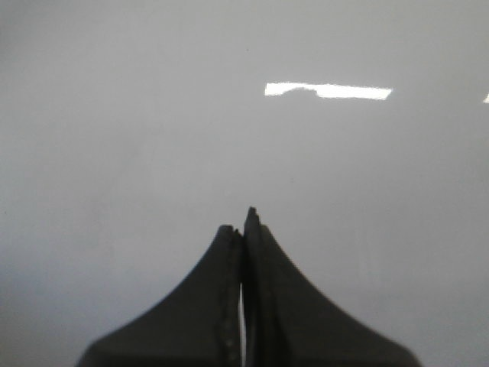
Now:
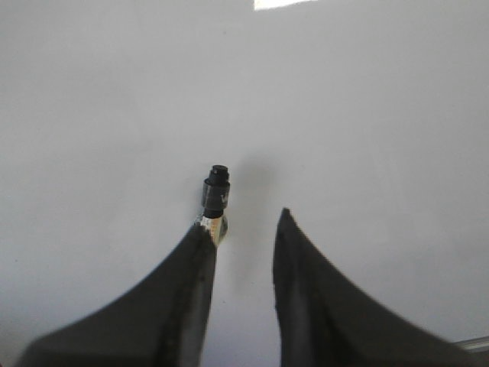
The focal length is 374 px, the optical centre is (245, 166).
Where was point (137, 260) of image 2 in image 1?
[120, 239]
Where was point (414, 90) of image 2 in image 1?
[405, 133]
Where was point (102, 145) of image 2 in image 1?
[120, 121]
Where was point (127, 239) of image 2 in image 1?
[117, 215]
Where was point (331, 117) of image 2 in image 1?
[329, 140]
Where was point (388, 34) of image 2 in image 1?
[389, 80]
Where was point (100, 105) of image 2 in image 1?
[129, 84]
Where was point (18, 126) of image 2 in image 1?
[51, 87]
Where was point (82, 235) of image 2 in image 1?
[76, 202]
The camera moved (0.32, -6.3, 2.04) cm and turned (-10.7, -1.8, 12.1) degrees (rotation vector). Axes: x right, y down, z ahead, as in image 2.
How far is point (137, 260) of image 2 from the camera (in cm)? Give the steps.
Match in image 1: (120, 239)
Lens distortion: small
Corrected for the turn = (120, 239) rotated by (10.7, 1.8, -12.1) degrees = (146, 191)
Disparity in y = 191 - 260 = -69 px
Pixels from centre = 191 - 166 = 25 px
Depth = (focal length * move down - pixels from centre * move ahead) / disparity = (374 * (-6.3) - 25 * 2.04) / (-69) = (-2356.2 - 51) / (-69) = -2407.2 / (-69) = 34.9 cm
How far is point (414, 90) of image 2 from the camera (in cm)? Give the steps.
Match in image 1: (405, 133)
Lens distortion: small
Corrected for the turn = (405, 133) rotated by (10.7, 1.8, -12.1) degrees = (408, 23)
Disparity in y = 23 - 90 = -67 px
Pixels from centre = 23 - 166 = -143 px
Depth = (focal length * move down - pixels from centre * move ahead) / disparity = (374 * (-6.3) - (-143) * 2.04) / (-67) = (-2356.2 - (-291.72)) / (-67) = -2064.48 / (-67) = 30.8 cm
